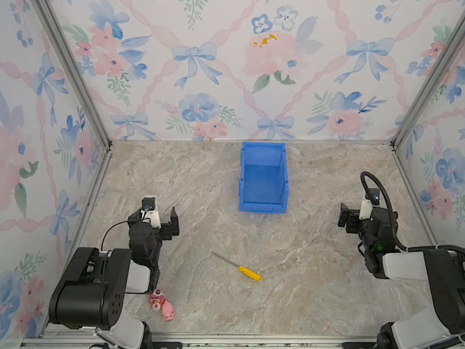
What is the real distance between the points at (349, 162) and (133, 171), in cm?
81.7
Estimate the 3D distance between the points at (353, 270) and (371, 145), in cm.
54.6
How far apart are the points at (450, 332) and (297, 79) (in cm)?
81.9
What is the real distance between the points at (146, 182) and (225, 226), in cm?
34.4
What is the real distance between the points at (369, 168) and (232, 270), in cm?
64.6
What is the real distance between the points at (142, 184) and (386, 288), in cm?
84.8
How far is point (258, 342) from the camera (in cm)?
78.8
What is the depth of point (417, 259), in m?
0.58
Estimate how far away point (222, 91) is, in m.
1.08
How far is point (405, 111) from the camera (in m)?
1.14
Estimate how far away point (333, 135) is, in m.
1.25
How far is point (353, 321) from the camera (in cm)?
81.4
